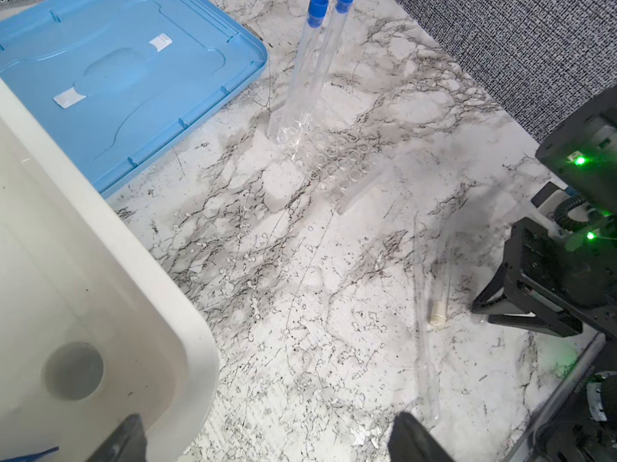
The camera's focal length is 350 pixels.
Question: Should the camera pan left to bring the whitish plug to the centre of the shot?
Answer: no

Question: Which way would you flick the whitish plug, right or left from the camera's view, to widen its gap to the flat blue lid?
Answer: right

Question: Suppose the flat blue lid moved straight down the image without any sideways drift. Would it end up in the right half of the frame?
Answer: no

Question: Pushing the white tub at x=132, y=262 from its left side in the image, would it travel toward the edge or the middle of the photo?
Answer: the middle

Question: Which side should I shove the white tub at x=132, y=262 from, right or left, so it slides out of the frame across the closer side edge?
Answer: right

